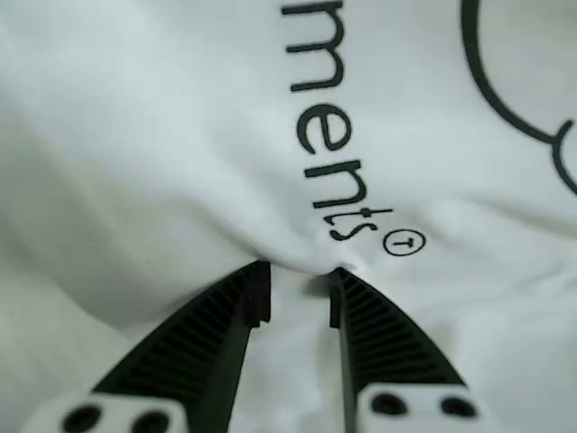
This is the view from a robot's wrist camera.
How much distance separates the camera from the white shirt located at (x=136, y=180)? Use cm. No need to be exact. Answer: Approximately 10cm.
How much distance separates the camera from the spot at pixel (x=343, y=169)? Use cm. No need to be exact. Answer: Approximately 11cm.
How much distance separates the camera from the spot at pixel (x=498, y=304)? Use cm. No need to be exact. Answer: Approximately 15cm.
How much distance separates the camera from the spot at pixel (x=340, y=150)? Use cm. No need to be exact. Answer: Approximately 11cm.
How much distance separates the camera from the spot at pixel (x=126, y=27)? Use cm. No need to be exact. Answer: Approximately 9cm.
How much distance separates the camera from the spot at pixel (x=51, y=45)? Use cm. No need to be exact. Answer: Approximately 9cm.
